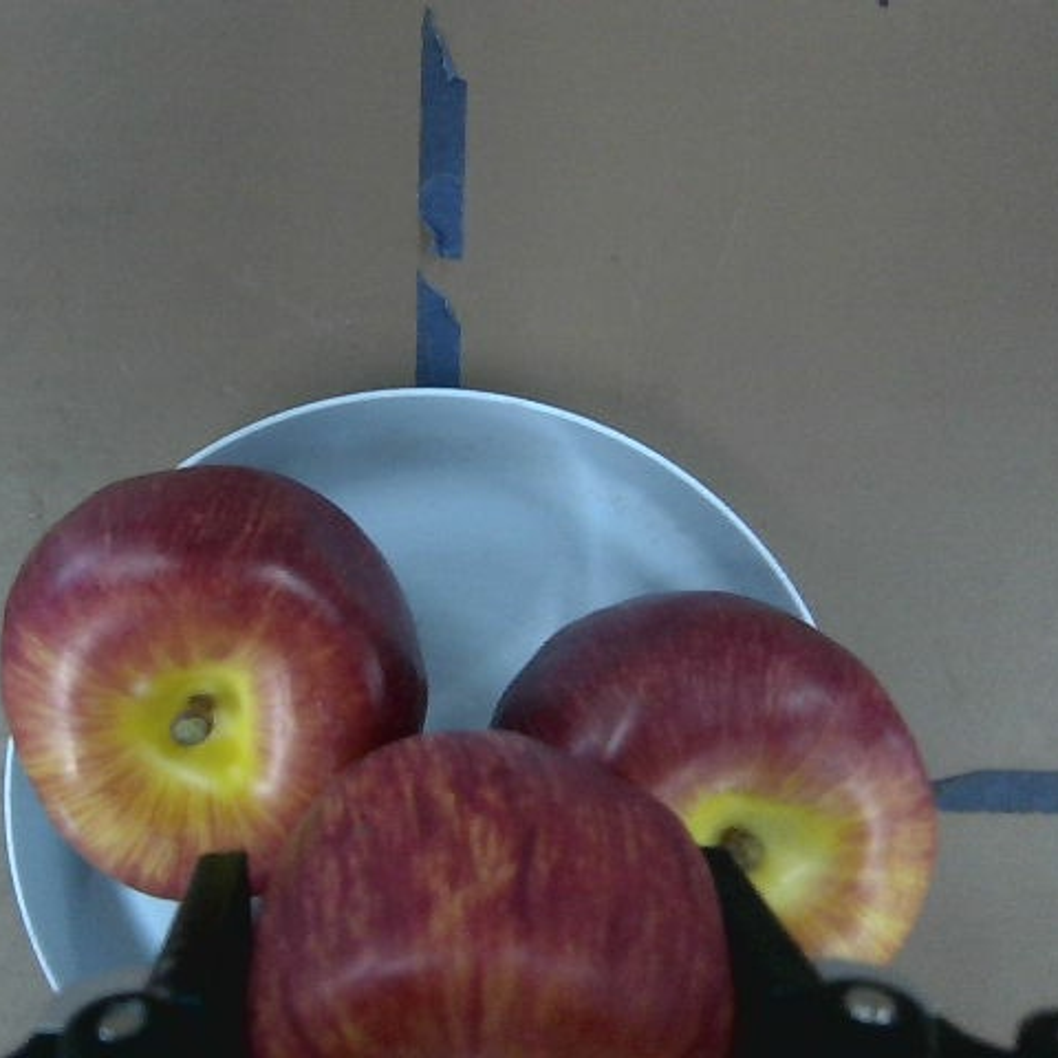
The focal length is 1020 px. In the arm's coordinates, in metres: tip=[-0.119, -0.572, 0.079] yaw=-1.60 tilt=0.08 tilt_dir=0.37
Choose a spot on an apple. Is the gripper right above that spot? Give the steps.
Apple: at (481, 862)
Where the gripper would land: (451, 771)
Gap right in the image ≈ 0.001 m
Gap up in the image ≈ 0.020 m (as if seen from straight overhead; perspective puts the point's pixel below the landing spot)
Image right, in the arm's axes = (cos(yaw), sin(yaw)) = (cos(-1.60), sin(-1.60)) = (-0.029, -1.000)
Image up, in the arm's axes = (-sin(yaw), cos(yaw)) = (1.000, -0.029)
Move = gap right × image right + gap up × image up = 0.001 × (-0.029, -1.000) + 0.020 × (1.000, -0.029) = (0.020, -0.002) m
Target = tip + move = (-0.119, -0.572) + (0.020, -0.002) = (-0.099, -0.574) m
Distance to move = √(0.020² + (-0.002)²) = 0.02010 m
Lined up (within 0.02 m)? 0.02010 ≥ 0.02, so no
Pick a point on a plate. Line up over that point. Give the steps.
Plate: at (536, 519)
Where the gripper would land: (451, 771)
Gap right in the image ≈ 0.020 m
Gap up in the image ≈ 0.059 m
Image right, in the arm's axes = (cos(yaw), sin(yaw)) = (cos(-1.60), sin(-1.60)) = (-0.029, -1.000)
Image up, in the arm's axes = (-sin(yaw), cos(yaw)) = (1.000, -0.029)
Move = gap right × image right + gap up × image up = 0.020 × (-0.029, -1.000) + 0.059 × (1.000, -0.029) = (0.058, -0.022) m
Target = tip + move = (-0.119, -0.572) + (0.058, -0.022) = (-0.061, -0.594) m
Distance to move = √(0.058² + (-0.022)²) = 0.062 m
Already lined up (within 0.02 m)? 0.062 ≥ 0.02, so no
